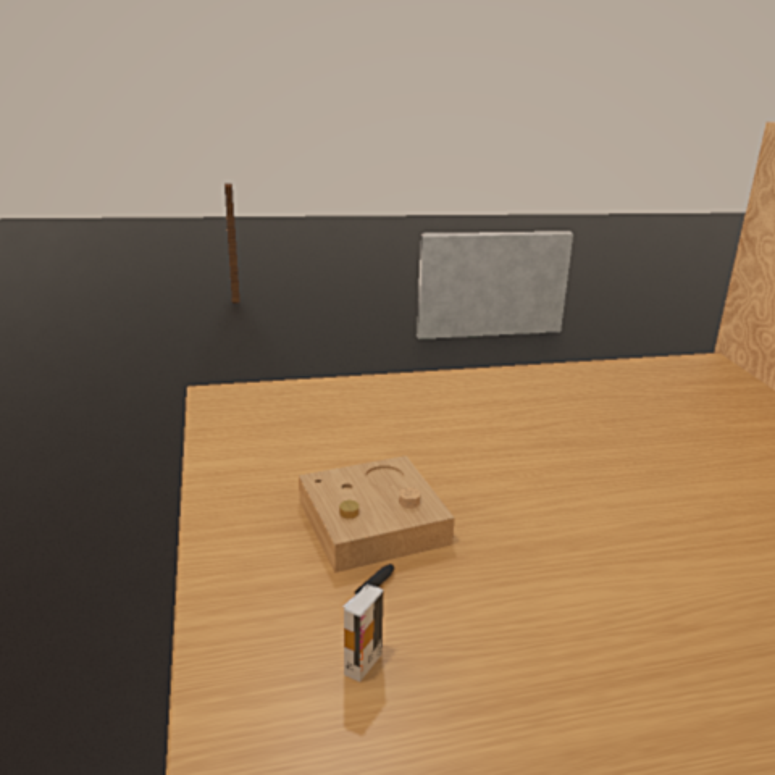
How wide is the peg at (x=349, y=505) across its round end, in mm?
Roughly 16 mm
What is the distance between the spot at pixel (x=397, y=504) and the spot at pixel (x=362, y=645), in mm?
Roughly 167 mm
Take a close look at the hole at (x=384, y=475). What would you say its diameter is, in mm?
Roughly 35 mm
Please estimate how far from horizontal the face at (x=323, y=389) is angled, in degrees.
Roughly 0°
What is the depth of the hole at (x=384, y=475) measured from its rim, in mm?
Roughly 3 mm
